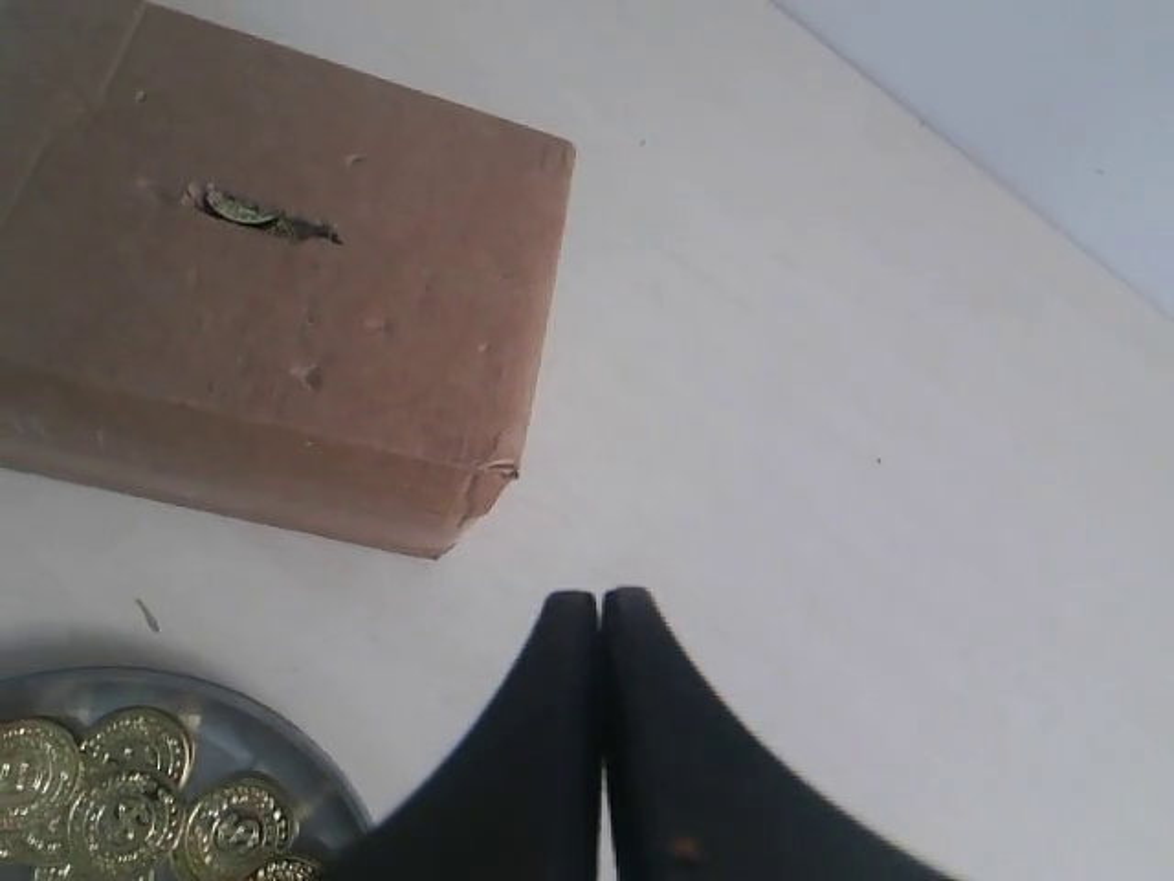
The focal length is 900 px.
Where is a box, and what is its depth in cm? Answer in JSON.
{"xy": [279, 257], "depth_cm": 27.7}
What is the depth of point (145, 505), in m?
0.340
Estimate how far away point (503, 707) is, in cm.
8.7
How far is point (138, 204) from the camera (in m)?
0.270
